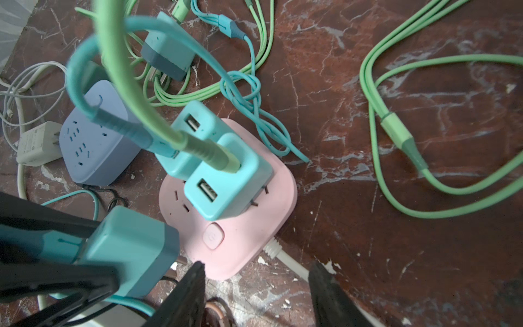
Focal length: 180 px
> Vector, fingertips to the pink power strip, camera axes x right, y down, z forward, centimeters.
[-2.1, 0.3, 3.9]
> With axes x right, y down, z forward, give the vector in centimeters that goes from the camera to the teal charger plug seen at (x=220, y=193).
[-1.7, 1.4, 9.1]
